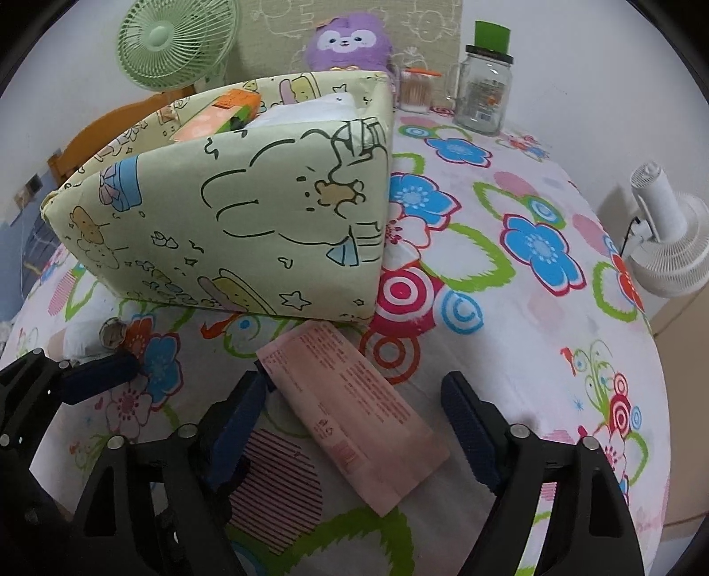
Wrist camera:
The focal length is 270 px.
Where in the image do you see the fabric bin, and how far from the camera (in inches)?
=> column 248, row 222, 3 inches
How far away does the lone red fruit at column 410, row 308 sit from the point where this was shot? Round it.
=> I don't see the lone red fruit anywhere in the frame.
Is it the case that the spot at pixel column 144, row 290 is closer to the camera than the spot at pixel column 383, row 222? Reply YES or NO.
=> NO.
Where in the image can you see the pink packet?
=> column 355, row 417
